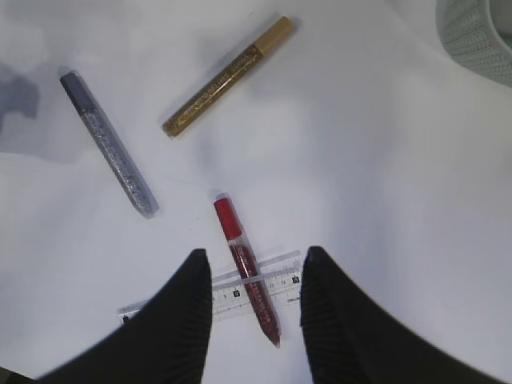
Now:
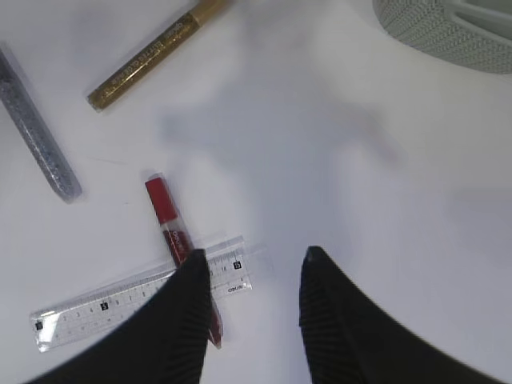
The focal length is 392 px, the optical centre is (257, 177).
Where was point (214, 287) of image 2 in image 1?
[274, 296]
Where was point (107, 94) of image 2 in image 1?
[180, 123]
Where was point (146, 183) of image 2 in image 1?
[215, 203]
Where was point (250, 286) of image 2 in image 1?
hidden
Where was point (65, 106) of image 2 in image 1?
[142, 132]
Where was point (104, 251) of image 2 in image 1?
[178, 260]
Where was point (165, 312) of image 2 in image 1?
on the gripper
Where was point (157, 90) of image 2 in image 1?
[223, 117]
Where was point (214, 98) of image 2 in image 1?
[275, 124]
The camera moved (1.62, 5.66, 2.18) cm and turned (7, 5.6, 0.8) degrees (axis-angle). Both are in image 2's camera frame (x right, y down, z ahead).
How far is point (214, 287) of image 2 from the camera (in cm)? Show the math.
In image 1: (274, 296)
Lens distortion: small
Corrected for the turn = (274, 296) rotated by (-7, -5.6, -0.8) degrees = (238, 351)
Parallax in y = 351 - 287 = 64 px
Pixels from centre = 351 - 177 = 174 px
Depth = (focal length * move down - pixels from centre * move ahead) / parallax = (392 * 5.66 - 174 * 2.18) / 64 = (2218.72 - 379.32) / 64 = 1839.4 / 64 = 28.7 cm
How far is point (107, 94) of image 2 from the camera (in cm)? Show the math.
In image 1: (180, 123)
Lens distortion: small
Corrected for the turn = (180, 123) rotated by (-7, -5.6, -0.8) degrees = (140, 172)
Parallax in y = 172 - 94 = 78 px
Pixels from centre = 172 - 177 = -5 px
Depth = (focal length * move down - pixels from centre * move ahead) / parallax = (392 * 5.66 - (-5) * 2.18) / 78 = (2218.72 - (-10.9)) / 78 = 2229.62 / 78 = 28.6 cm
